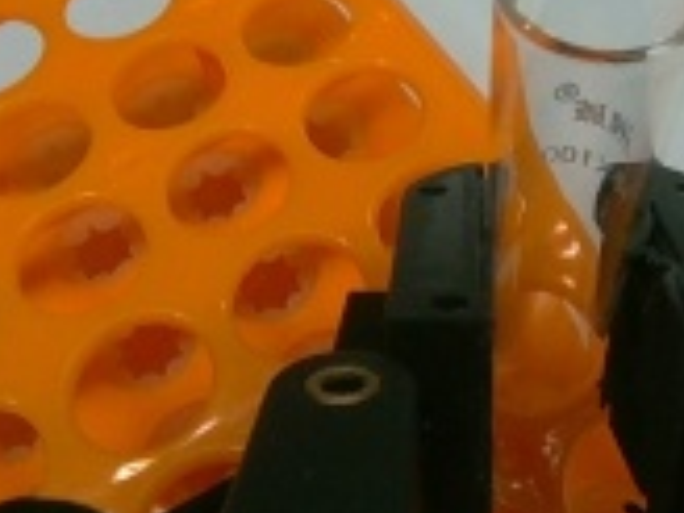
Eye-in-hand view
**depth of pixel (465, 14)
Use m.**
0.212

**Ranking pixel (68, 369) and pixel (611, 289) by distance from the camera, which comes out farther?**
pixel (68, 369)

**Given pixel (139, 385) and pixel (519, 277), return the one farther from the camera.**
pixel (139, 385)

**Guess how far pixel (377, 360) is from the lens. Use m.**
0.075

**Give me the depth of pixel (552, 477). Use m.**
0.091

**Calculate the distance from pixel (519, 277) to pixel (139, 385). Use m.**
0.061

